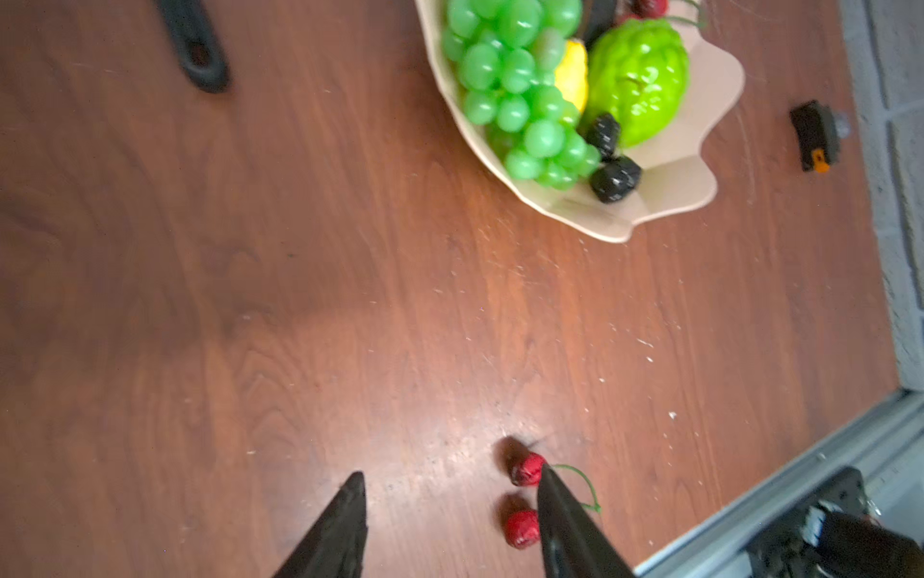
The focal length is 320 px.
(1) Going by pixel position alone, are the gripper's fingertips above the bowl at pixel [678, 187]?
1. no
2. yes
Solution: 1
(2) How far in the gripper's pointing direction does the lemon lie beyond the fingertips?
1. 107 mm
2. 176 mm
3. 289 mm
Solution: 2
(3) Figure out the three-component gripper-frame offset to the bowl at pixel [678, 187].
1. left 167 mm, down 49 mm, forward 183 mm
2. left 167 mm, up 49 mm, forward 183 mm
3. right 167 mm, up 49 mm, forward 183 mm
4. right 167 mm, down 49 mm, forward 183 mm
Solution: 3
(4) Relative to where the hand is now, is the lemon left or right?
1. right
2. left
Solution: 1
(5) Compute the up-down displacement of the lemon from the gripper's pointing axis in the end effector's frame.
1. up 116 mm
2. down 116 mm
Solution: 1
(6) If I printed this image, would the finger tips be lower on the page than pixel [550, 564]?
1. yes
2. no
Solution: 2
